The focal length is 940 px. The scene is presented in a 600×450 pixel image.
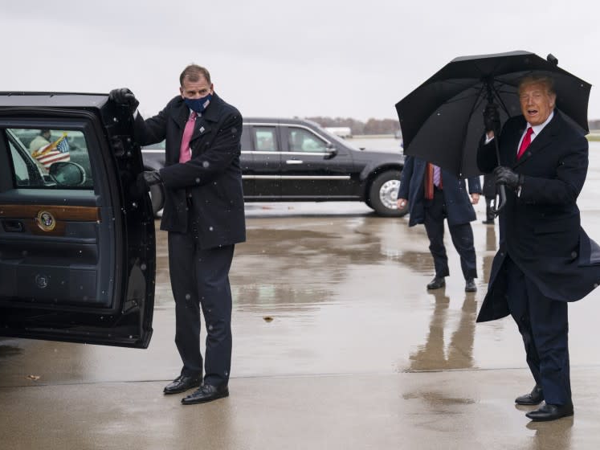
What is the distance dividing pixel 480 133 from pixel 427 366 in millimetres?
1492

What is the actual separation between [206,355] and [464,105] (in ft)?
6.58

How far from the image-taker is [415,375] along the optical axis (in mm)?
5631

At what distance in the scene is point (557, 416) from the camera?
15.7ft

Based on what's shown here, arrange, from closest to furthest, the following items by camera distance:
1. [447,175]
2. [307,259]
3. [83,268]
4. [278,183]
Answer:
[83,268]
[447,175]
[307,259]
[278,183]

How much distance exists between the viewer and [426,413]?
4.89 meters

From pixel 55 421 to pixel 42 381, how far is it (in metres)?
0.80

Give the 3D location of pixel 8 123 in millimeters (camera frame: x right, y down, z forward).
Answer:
(-1510, -526, 4877)

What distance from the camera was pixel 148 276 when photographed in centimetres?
530

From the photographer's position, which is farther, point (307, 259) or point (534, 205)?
point (307, 259)

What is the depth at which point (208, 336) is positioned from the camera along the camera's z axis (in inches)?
207

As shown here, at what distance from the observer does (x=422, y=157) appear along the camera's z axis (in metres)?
5.31

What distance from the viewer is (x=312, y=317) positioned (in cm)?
734

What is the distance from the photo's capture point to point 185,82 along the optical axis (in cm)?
504

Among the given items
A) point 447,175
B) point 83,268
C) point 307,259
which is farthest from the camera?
point 307,259

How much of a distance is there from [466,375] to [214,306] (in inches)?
63.1

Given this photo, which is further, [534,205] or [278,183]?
[278,183]

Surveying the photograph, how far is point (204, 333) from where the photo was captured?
6.76 meters

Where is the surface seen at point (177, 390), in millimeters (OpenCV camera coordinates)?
(-685, 926, 5291)

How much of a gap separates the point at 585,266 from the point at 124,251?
2.42 metres

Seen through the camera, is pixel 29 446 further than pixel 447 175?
No

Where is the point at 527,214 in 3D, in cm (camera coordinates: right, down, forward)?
(116, -5, 483)

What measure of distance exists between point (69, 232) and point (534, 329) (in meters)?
2.58
